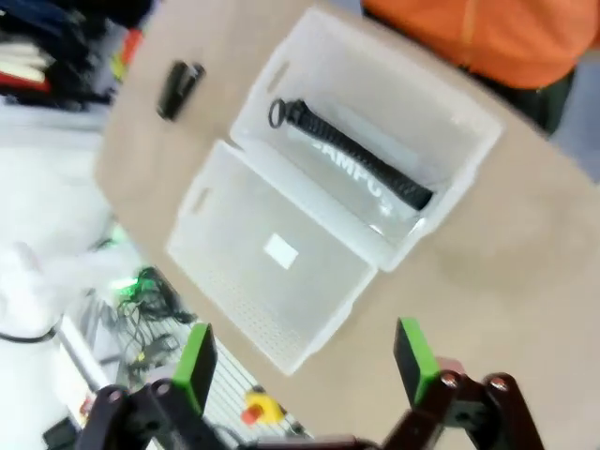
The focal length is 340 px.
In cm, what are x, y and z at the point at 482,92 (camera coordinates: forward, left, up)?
(36.9, -23.2, 17.6)

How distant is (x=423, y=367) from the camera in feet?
0.333

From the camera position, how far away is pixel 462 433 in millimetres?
411

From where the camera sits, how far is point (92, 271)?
76.7cm

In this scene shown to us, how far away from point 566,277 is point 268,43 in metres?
0.561

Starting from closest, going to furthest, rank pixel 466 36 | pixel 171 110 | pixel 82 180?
pixel 466 36, pixel 171 110, pixel 82 180

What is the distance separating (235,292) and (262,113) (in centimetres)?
28.2

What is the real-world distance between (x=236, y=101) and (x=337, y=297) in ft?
1.171

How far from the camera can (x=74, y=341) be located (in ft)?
3.343

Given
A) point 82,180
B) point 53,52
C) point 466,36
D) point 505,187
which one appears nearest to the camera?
point 466,36

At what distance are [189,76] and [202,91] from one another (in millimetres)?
40

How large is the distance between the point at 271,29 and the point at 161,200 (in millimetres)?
386

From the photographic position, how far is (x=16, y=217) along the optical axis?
1.474 meters

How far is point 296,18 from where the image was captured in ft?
1.554

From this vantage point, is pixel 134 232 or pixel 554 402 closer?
pixel 554 402

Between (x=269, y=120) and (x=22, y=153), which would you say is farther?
(x=22, y=153)

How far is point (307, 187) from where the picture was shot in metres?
0.462

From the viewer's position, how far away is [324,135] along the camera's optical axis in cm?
38.1

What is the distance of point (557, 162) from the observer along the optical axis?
13.15 inches

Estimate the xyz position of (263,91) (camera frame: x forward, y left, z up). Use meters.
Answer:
(0.442, 0.051, 0.190)

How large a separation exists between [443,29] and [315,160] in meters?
0.254

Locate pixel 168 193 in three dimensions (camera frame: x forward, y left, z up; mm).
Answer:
(633, 261, 71)

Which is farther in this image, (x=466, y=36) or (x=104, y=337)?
(x=104, y=337)
